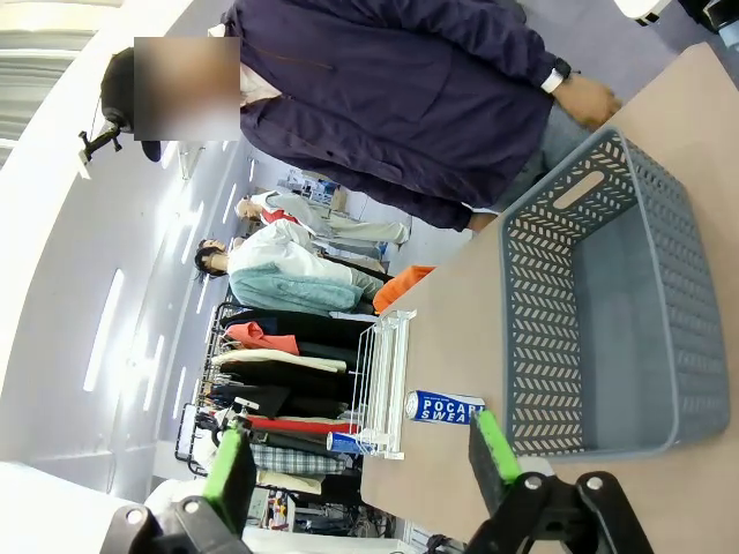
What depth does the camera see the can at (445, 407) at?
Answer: 68.3 cm
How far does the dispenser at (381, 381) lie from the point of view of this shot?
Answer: 120.6 cm
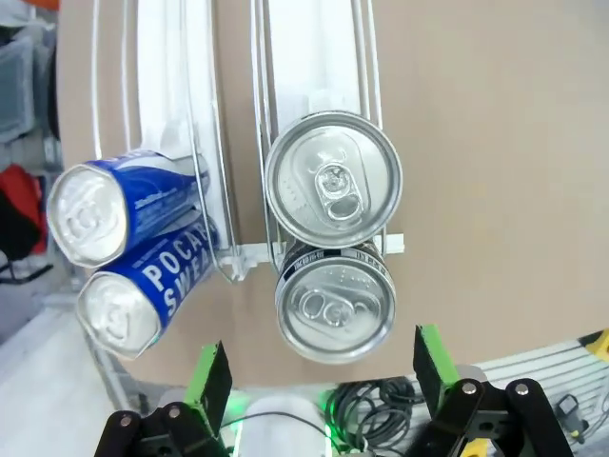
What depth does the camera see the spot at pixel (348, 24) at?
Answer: 23.5 cm
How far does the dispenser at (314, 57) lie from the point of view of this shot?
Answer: 24.4 cm
